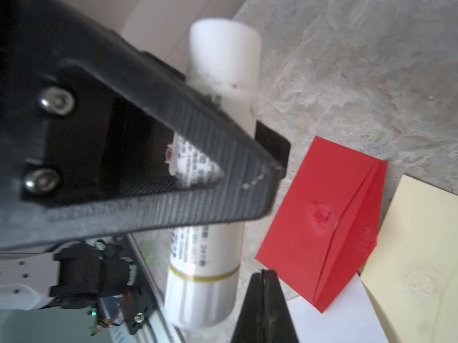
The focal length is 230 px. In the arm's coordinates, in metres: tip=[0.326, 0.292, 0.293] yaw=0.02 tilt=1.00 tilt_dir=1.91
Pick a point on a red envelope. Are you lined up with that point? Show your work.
Red envelope: at (318, 244)
Spot straight below the gripper: (255, 285)
Error right in the image ≈ -0.026 m (measured in the arm's xy plane; from this camera angle, the point appears right of the landing spot)
Error up in the image ≈ 0.041 m
Image right, in the arm's axes = (cos(yaw), sin(yaw)) = (cos(0.02), sin(0.02)) = (1.000, 0.020)
Image up, in the arm's axes = (-sin(yaw), cos(yaw)) = (-0.020, 1.000)
Move = error right × image right + error up × image up = -0.026 × (1.000, 0.020) + 0.041 × (-0.020, 1.000) = (-0.027, 0.040) m
Target = tip + move = (0.326, 0.292) + (-0.027, 0.040) = (0.299, 0.332) m
Distance to move = √((-0.027)² + 0.040²) = 0.048 m
Lined up (within 0.02 m)? 0.048 ≥ 0.02, so no
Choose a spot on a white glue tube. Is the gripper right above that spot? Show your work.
White glue tube: at (223, 42)
Spot straight below the gripper: (255, 285)
Error right in the image ≈ 0.016 m (measured in the arm's xy plane; from this camera angle, the point appears left of the landing spot)
Error up in the image ≈ 0.064 m
Image right, in the arm's axes = (cos(yaw), sin(yaw)) = (cos(0.02), sin(0.02)) = (1.000, 0.020)
Image up, in the arm's axes = (-sin(yaw), cos(yaw)) = (-0.020, 1.000)
Move = error right × image right + error up × image up = 0.016 × (1.000, 0.020) + 0.064 × (-0.020, 1.000) = (0.015, 0.064) m
Target = tip + move = (0.326, 0.292) + (0.015, 0.064) = (0.341, 0.356) m
Distance to move = √(0.015² + 0.064²) = 0.066 m
Lined up (within 0.02 m)? 0.066 ≥ 0.02, so no
